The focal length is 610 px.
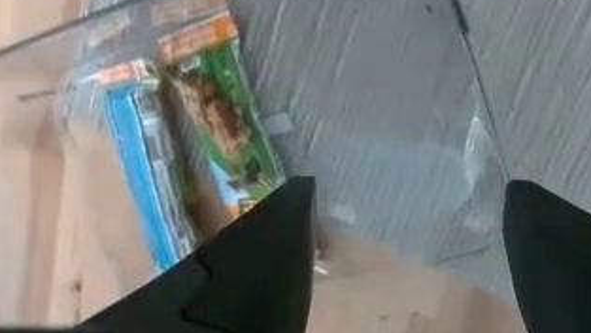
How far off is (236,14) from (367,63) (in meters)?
0.072

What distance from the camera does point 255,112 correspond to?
31.1 centimetres

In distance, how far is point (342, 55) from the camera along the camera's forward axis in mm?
299

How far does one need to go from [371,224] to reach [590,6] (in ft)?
0.494

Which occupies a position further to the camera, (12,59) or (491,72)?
(12,59)

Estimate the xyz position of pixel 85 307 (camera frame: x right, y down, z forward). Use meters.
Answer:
(-0.128, 0.086, 0.405)

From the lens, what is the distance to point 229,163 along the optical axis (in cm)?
31.4

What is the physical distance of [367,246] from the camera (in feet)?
1.066

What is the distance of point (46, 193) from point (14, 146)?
34 mm

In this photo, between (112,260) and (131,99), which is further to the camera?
(112,260)

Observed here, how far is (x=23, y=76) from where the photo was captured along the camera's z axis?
369 millimetres

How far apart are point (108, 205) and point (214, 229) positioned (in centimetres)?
7.0

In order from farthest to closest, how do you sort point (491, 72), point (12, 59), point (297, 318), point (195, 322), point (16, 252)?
point (16, 252) → point (12, 59) → point (491, 72) → point (297, 318) → point (195, 322)

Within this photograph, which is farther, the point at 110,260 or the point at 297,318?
the point at 110,260

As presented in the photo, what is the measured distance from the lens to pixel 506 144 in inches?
11.17

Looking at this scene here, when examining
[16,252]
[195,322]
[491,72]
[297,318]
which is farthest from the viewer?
[16,252]

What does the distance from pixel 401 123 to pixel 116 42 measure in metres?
0.161

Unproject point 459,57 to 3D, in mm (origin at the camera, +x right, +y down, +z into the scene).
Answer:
(78, -51, 279)

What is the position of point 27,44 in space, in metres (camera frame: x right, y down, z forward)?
(-0.151, -0.070, 0.361)

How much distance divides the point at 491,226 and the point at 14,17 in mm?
287

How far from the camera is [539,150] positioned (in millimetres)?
279

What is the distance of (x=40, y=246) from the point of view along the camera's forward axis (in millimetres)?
403

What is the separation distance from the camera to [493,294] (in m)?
0.308
